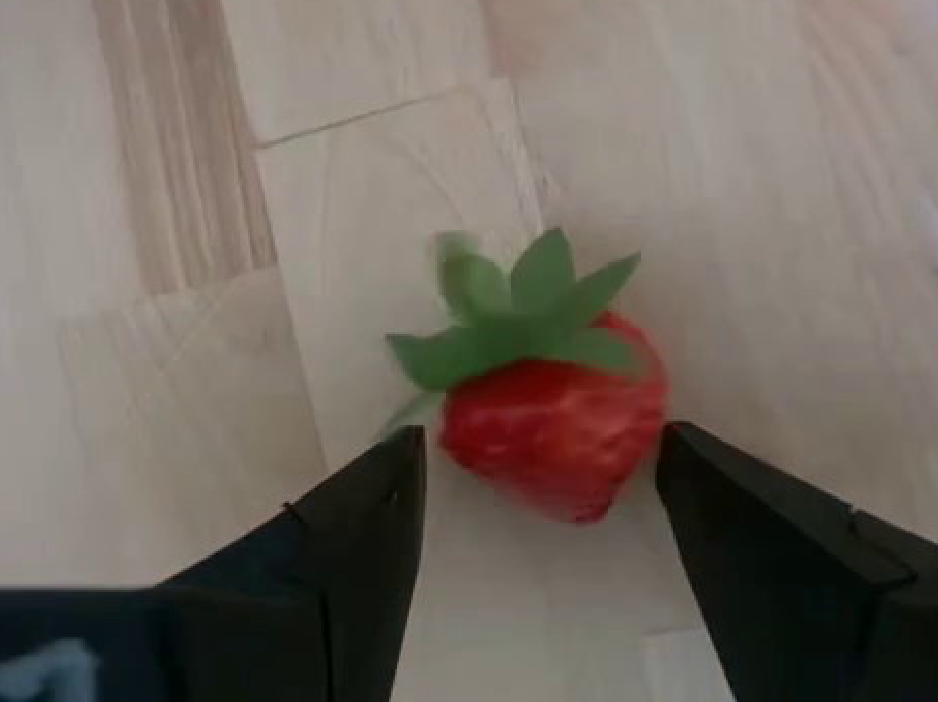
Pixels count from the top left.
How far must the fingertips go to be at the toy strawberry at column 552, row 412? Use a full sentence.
The gap from the gripper tips to the toy strawberry at column 552, row 412 is around 1.3 centimeters.
